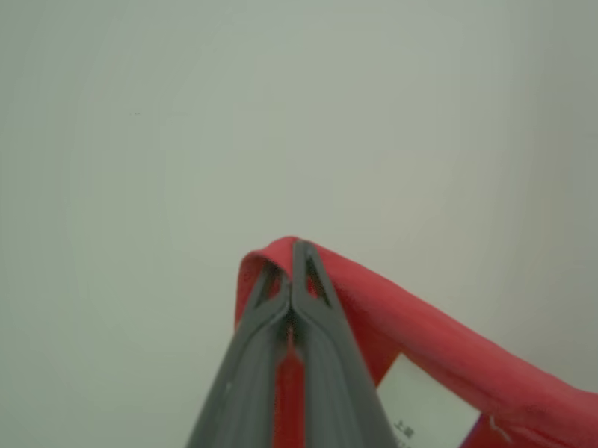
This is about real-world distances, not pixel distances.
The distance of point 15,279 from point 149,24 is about 27.3 cm.
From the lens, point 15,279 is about 30.4 cm away.
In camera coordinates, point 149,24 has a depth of 35.3 cm.
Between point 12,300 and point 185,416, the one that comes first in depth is point 12,300.
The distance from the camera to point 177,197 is 36.5 cm.
